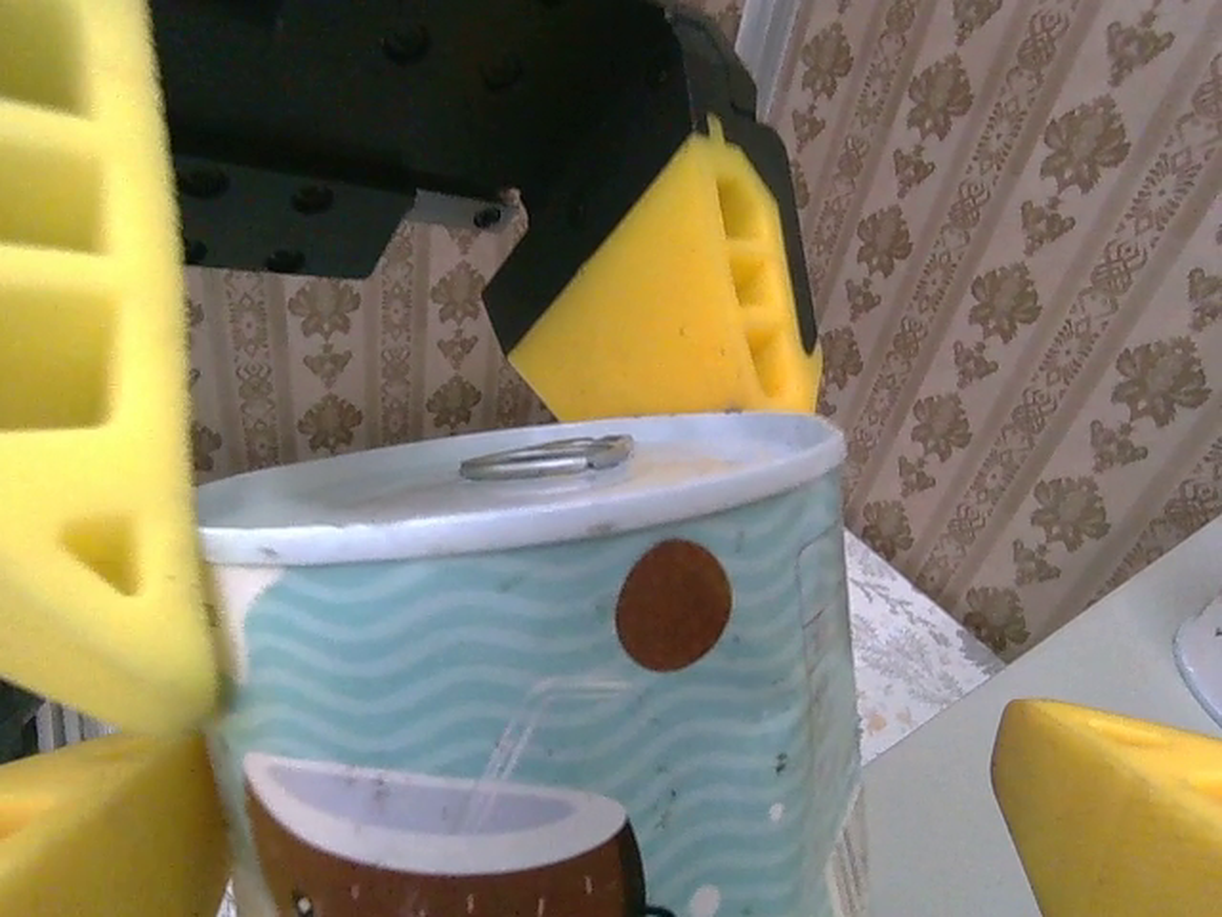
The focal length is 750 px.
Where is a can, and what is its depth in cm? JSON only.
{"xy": [541, 660], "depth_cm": 5.1}
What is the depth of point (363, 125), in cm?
11.1
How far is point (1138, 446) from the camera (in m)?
0.60
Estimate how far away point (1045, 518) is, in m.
0.67
